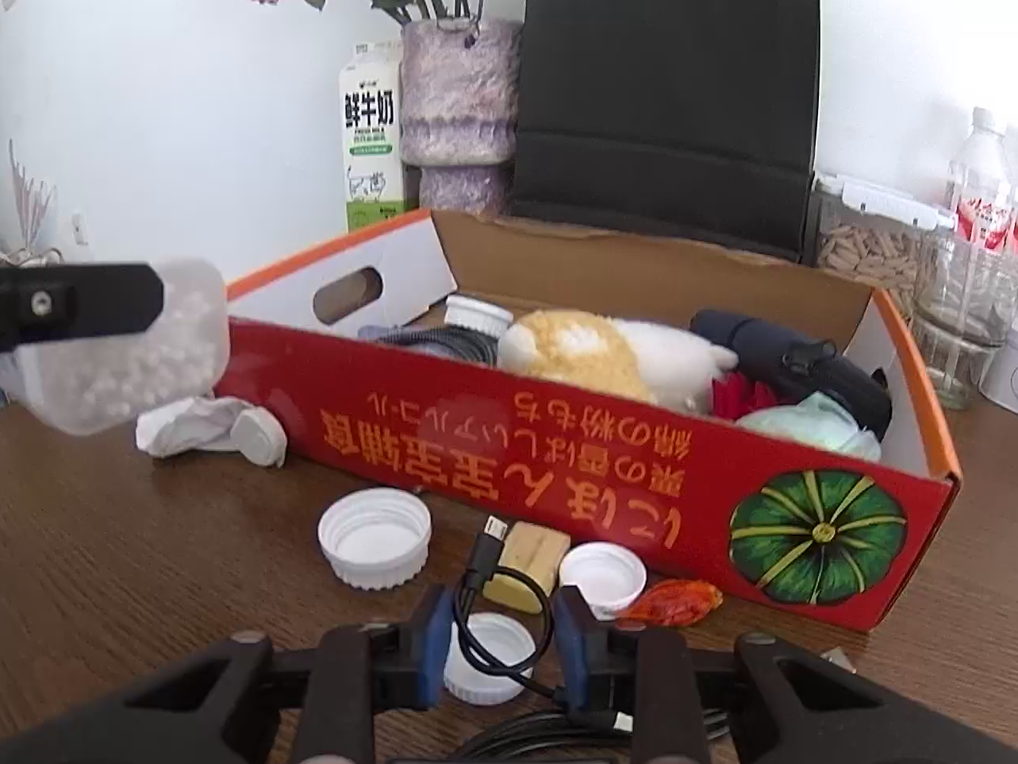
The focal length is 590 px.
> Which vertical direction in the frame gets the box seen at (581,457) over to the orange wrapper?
down
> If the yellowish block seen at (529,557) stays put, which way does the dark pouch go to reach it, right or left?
left
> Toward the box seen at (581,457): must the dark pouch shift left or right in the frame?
left
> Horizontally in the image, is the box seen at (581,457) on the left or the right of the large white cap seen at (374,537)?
right
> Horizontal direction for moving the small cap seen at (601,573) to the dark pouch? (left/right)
right
